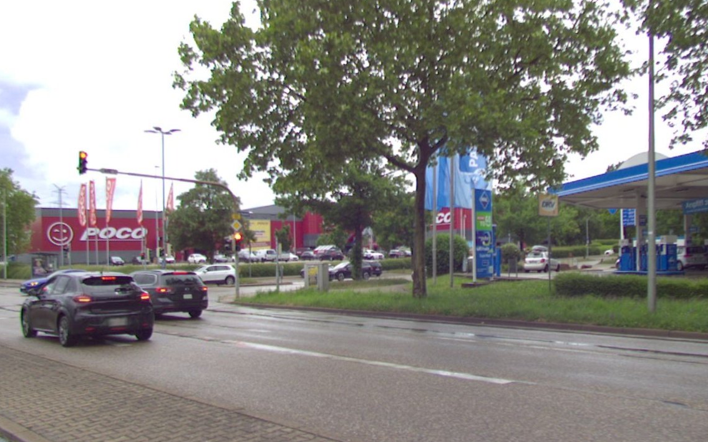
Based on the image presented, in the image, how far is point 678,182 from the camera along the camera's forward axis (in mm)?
30925

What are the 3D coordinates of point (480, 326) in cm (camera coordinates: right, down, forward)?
(335, 273, 1617)

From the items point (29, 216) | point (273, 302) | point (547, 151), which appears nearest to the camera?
point (547, 151)

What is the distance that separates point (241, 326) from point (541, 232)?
143 feet

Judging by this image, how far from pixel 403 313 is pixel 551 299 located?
14.8 ft

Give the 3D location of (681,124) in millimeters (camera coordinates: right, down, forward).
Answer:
(8447, -2404, 15739)

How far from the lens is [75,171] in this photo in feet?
81.4

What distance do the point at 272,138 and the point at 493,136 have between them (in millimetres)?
7710

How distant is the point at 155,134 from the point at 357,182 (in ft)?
51.6

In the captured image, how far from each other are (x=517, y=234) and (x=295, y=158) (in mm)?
41974

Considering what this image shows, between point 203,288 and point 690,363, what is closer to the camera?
point 690,363

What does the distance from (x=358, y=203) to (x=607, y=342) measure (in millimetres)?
23046

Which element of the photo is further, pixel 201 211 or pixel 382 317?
pixel 201 211

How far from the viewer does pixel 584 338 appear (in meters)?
12.7

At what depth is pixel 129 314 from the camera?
1223 centimetres

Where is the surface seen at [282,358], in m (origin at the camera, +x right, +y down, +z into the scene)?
(-1.21, 2.27, 10.54)

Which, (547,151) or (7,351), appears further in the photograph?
(547,151)

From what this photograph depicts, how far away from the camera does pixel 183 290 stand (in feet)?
59.9

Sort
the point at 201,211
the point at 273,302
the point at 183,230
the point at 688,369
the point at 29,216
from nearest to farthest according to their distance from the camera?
the point at 688,369, the point at 273,302, the point at 183,230, the point at 201,211, the point at 29,216

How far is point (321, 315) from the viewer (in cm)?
2158

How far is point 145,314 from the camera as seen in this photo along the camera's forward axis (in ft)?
40.7

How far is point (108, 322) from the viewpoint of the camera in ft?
39.1

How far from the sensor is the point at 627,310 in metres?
14.9
